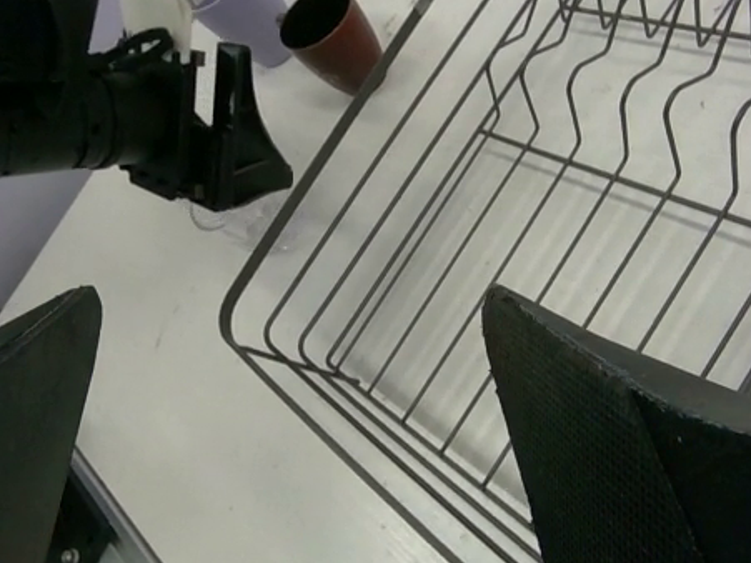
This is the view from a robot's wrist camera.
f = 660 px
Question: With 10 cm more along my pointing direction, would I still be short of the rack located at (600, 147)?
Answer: yes

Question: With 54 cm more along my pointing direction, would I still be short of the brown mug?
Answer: no

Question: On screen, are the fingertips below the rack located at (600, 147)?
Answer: yes

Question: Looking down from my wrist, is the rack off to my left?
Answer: no

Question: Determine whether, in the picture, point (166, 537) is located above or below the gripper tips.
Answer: below

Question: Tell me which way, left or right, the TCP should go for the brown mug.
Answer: right

